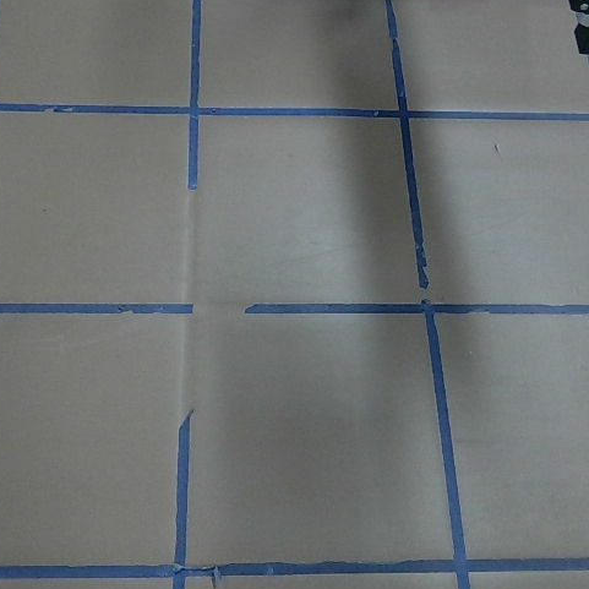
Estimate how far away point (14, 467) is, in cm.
77.2
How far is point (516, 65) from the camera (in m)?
1.030
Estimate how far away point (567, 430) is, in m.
0.812
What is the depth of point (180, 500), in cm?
76.4
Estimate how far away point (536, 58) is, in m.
1.037
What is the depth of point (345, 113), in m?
0.980
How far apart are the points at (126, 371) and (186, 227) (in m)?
0.164
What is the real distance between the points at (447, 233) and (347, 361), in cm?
18.2
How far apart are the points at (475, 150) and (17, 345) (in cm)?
53.2
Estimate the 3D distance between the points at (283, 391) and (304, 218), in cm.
18.7
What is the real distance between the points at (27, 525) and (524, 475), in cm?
45.1
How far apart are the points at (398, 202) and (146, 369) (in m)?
0.322
